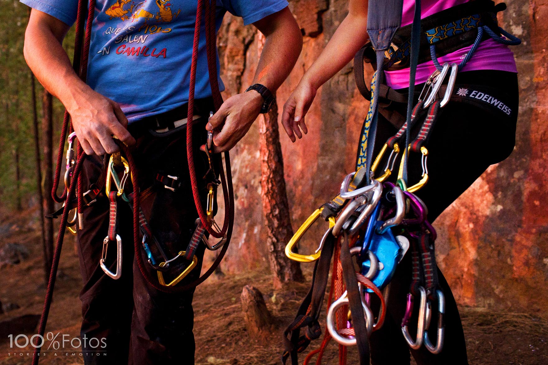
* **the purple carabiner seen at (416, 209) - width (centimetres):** 5.3
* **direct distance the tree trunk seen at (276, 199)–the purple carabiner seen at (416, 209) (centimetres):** 170.1
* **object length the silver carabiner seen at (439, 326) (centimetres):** 10.9
